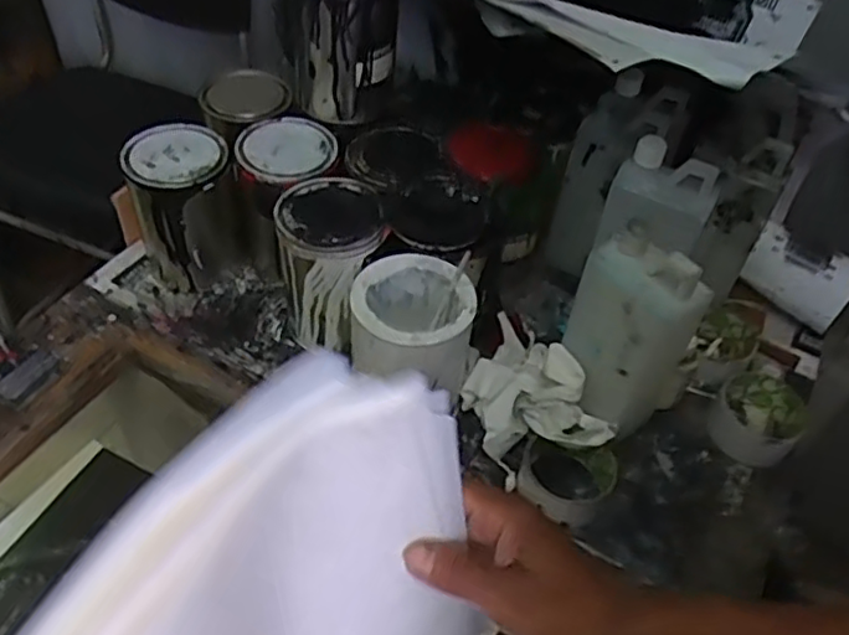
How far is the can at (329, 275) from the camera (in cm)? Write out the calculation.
Opposite edges: (322, 176), (347, 351)
Physical span ≈ 18.1 cm
Span in pixels = sqrt((347 - 322)^2 + (351 - 176)^2) = 177 px
Focal length ≈ 740 px
Depth = focal length * physical span / span in pixels = 740 * 18.1 / 177 = 75.7 cm
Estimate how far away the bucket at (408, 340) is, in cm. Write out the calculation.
Opposite edges: (451, 264), (452, 406)
Physical span ≈ 13.4 cm
Span in pixels = sqrt((452 - 451)^2 + (406 - 264)^2) = 142 px
Depth = focal length * physical span / span in pixels = 740 * 13.4 / 142 = 69.8 cm
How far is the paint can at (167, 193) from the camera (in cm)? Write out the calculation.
Opposite edges: (154, 126), (204, 289)
Physical span ≈ 18.8 cm
Span in pixels = sqrt((204 - 154)^2 + (289 - 126)^2) = 170 px
Depth = focal length * physical span / span in pixels = 740 * 18.8 / 170 = 81.8 cm
